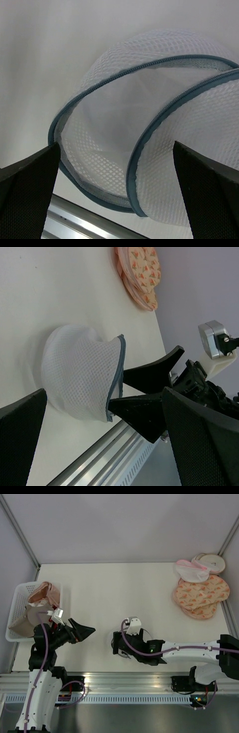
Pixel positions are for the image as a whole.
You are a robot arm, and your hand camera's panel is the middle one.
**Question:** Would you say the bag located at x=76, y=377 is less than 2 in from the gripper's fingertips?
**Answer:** no

